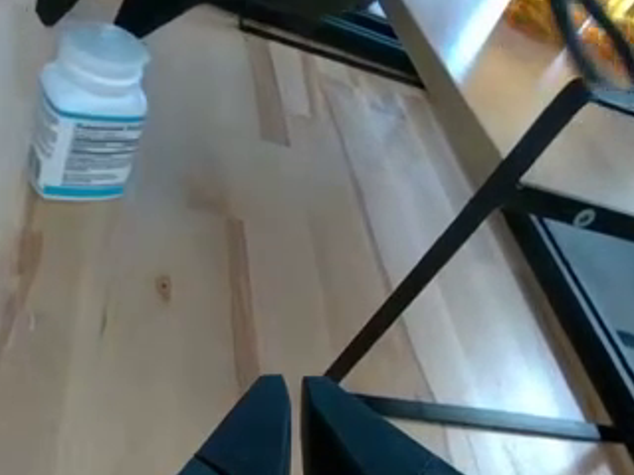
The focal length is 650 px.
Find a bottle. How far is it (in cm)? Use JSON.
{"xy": [94, 103], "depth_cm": 30.1}
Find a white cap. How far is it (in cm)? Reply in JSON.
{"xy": [102, 50], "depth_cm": 29.3}
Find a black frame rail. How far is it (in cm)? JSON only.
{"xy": [508, 196], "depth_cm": 20.9}
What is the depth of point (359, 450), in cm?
7.7
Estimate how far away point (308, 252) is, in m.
0.39
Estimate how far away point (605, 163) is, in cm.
24.8
